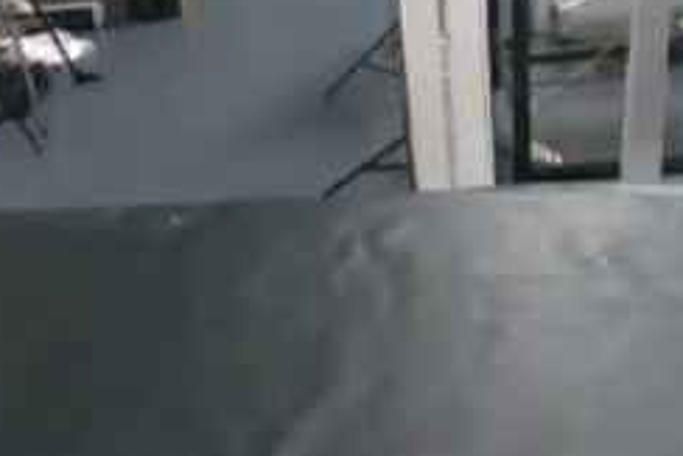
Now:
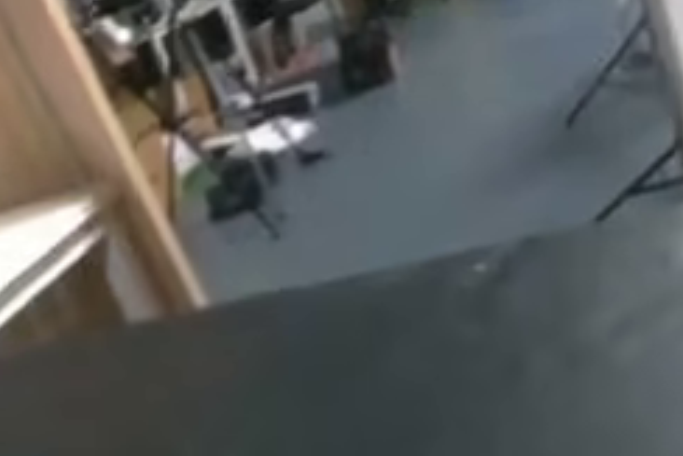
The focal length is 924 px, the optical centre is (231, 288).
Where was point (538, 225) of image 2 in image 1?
[281, 184]
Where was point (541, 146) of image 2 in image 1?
[299, 111]
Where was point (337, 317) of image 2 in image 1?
[46, 245]
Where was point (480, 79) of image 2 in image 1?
[257, 34]
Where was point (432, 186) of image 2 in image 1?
[194, 129]
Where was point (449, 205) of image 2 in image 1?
[205, 151]
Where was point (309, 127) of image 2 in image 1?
[87, 46]
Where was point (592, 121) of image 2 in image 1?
[347, 97]
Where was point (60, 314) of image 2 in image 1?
out of view
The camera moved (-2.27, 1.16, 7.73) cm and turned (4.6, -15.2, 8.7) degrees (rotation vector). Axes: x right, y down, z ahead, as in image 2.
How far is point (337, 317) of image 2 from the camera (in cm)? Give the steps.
Match in image 1: (46, 245)
Lens distortion: small
With the camera's turn undone = (46, 245) rotated by (-4.6, 15.2, -8.7) degrees = (294, 329)
Parallax in x = 294 - 337 = -43 px
Pixels from centre = 294 - 231 = 63 px
Depth = (focal length · move right - pixels from centre · move ahead) / parallax = (924 · (-2.27) - 63 · 7.73) / (-43) = (-2097.48 - 486.99) / (-43) = -2584.47 / (-43) = 60.1 cm
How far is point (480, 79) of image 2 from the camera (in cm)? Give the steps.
Match in image 1: (257, 34)
Lens distortion: small
With the camera's turn undone = (257, 34) rotated by (-4.6, 15.2, -8.7) degrees = (472, 84)
Parallax in x = 472 - 480 = -8 px, too small to triangulate
Depth ≈ 434.6 cm
